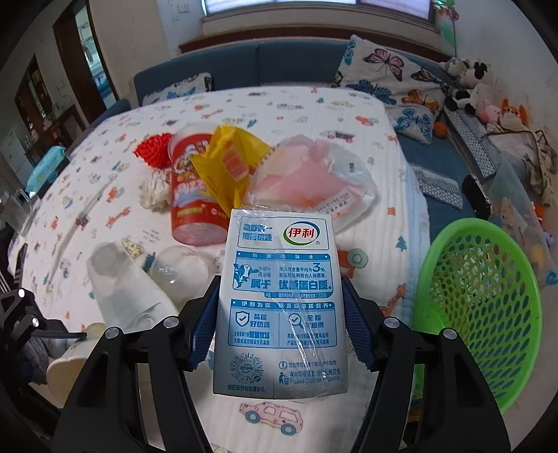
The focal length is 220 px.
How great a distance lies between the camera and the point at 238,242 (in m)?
0.119

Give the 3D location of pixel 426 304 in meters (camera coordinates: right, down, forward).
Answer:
(0.135, 0.073, 0.155)

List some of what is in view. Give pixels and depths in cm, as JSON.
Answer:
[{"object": "cartoon-print tablecloth", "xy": [279, 107], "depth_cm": 38.7}, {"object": "blue sofa", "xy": [244, 65], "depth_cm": 99.5}]

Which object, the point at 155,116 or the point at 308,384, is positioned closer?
the point at 308,384

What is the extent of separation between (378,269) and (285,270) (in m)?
0.122

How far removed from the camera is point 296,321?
0.095 metres

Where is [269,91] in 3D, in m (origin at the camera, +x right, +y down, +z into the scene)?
(-0.027, -0.320, 0.446)

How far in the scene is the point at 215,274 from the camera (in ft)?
0.659

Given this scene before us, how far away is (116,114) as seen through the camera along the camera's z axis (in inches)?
43.83

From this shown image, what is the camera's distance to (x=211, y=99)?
0.457 m

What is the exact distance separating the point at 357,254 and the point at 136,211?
0.966 ft

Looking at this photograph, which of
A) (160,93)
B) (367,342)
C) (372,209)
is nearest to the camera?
(367,342)

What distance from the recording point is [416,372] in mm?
124

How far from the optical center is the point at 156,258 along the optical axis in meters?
0.215

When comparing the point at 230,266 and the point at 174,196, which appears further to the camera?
the point at 174,196

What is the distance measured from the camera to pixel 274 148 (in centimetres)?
21.4

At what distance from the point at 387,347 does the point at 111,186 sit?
1.461 ft

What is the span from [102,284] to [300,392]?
26.7 cm
